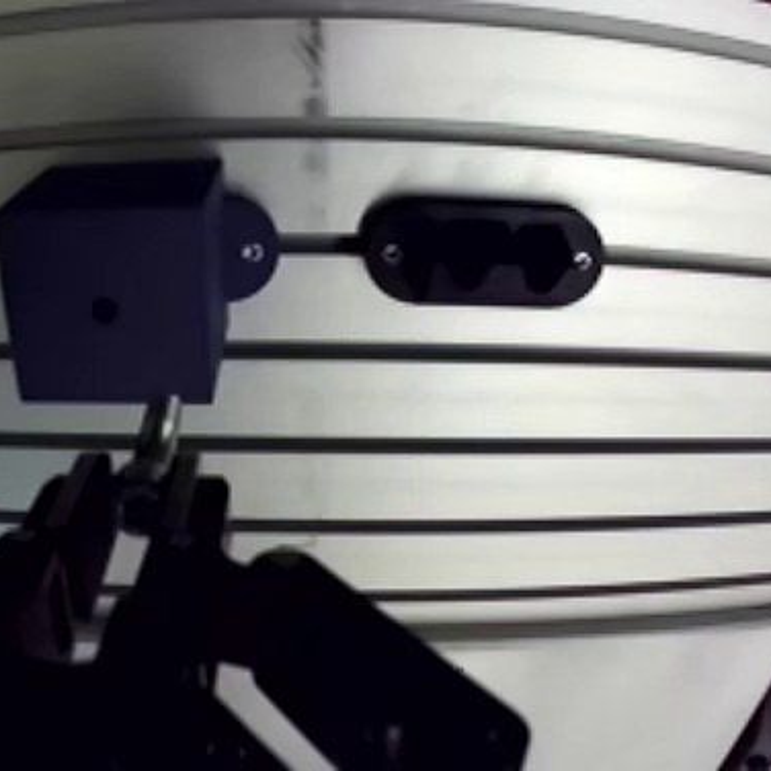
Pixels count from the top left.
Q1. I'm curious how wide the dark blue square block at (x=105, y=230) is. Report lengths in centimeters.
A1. The dark blue square block at (x=105, y=230): about 7.8cm.

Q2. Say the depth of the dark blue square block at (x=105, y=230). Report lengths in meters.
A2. The depth is 0.254m.

